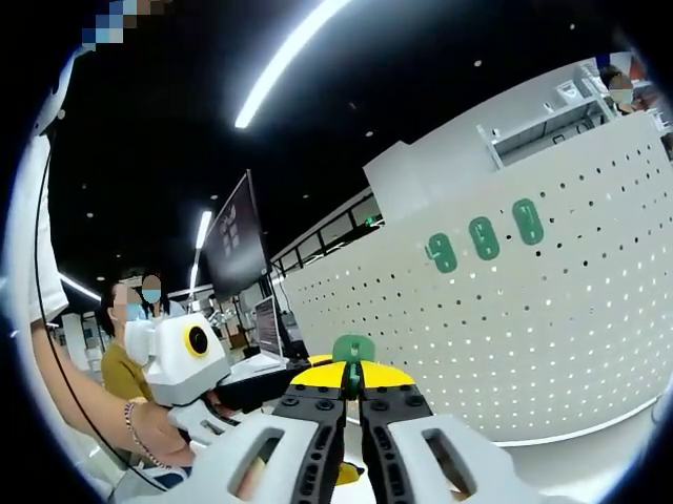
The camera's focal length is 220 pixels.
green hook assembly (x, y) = (x=353, y=350)
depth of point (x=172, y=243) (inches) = 120.8
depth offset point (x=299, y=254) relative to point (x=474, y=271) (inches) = 191.2
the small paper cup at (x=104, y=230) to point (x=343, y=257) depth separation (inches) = no small paper cup visible
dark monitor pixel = (x=236, y=246)
